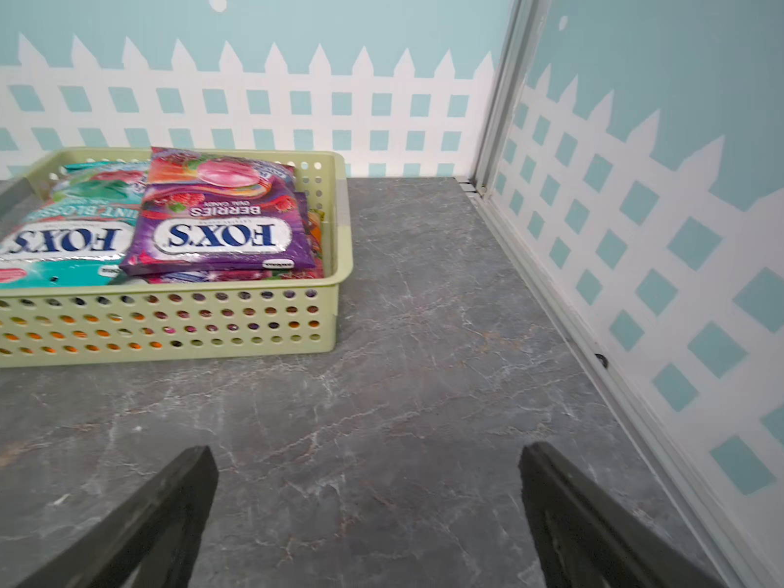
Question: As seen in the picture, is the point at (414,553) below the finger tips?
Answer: Yes.

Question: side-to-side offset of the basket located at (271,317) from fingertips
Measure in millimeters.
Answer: For the basket located at (271,317): 72 millimeters left.

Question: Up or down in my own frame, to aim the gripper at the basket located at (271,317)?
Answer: You'd move down.

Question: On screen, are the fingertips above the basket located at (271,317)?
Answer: No.

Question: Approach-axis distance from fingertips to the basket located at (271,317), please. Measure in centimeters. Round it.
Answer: Approximately 14 centimeters.

